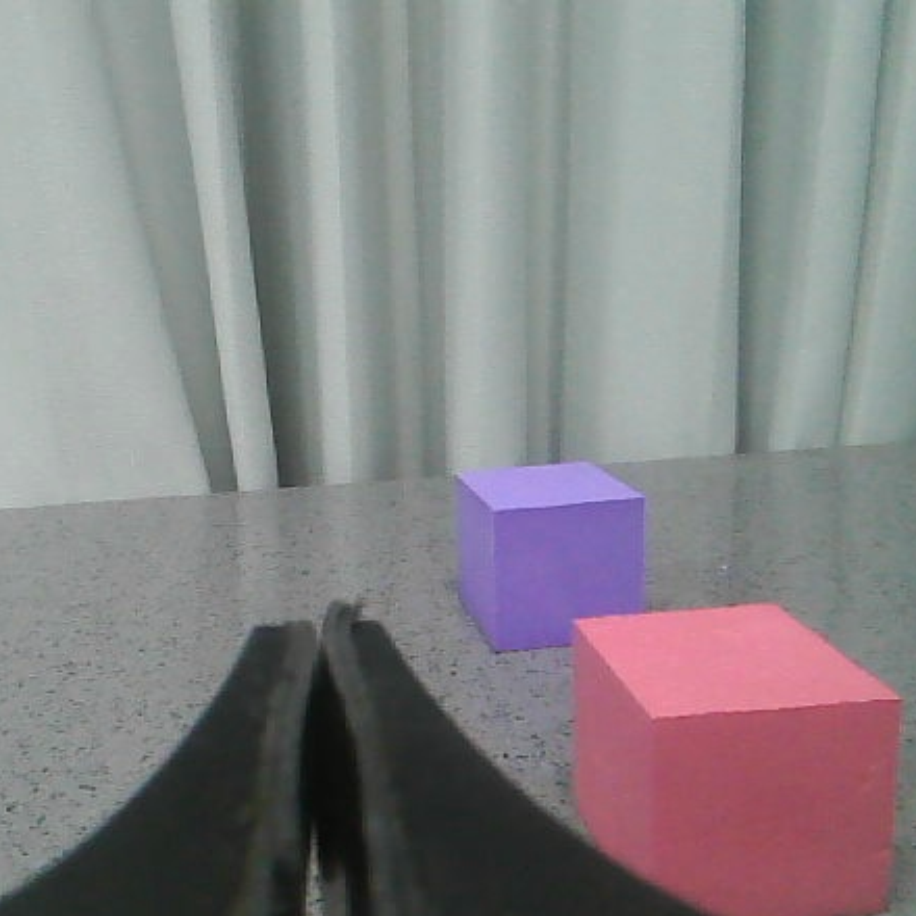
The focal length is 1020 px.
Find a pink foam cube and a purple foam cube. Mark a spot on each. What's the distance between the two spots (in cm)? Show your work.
Pink foam cube: pixel (733, 760), depth ≈ 23.9 cm
Purple foam cube: pixel (552, 550), depth ≈ 39.9 cm
Offset in the image plane ≈ 3.4 cm
Depth offset = 39.9 − 23.9 = 16.0 cm
Distance = √(offset in the image plane² + depth offset²) = √(3.4² + 16.0²) = 16.4 cm
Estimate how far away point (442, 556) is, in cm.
52.1
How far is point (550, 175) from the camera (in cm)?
65.9
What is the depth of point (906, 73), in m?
0.63
